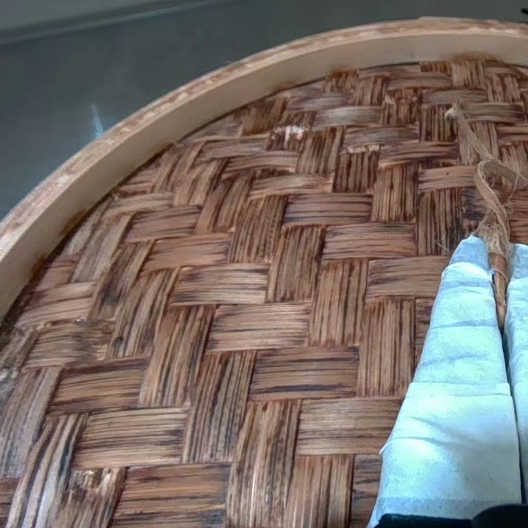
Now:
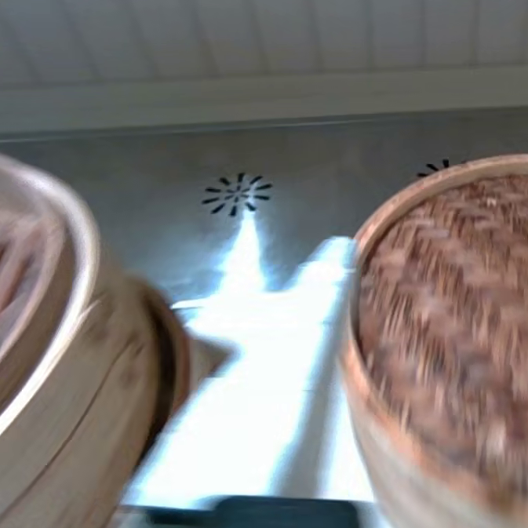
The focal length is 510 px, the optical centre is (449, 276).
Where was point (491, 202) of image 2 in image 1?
[294, 133]
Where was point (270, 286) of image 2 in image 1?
hidden
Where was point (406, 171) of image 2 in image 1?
hidden
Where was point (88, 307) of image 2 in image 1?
out of view
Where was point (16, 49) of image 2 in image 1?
out of view
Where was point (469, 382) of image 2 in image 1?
out of view
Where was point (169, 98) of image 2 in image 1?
out of view
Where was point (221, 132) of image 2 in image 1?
out of view
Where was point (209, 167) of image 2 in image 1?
out of view
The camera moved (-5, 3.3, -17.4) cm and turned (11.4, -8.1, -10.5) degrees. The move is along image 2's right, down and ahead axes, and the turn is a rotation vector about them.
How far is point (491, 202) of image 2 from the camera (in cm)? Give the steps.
Match in image 1: (294, 133)
Lens distortion: small
With the camera's turn undone = (294, 133) rotated by (-11.4, 8.1, 10.5) degrees = (392, 223)
Disparity in x = 392 - 491 = -99 px
Pixels from centre = 392 - 449 = -57 px
Depth = (focal length × move right - pixels from centre × move ahead) / disparity = (510 × (-5) - (-57) × (-17.4)) / (-99) = (-2550 - 991.8) / (-99) = -3541.8 / (-99) = 35.8 cm
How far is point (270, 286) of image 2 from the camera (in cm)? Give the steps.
Match in image 1: hidden, so can't triangulate
Depth ≈ 53.1 cm
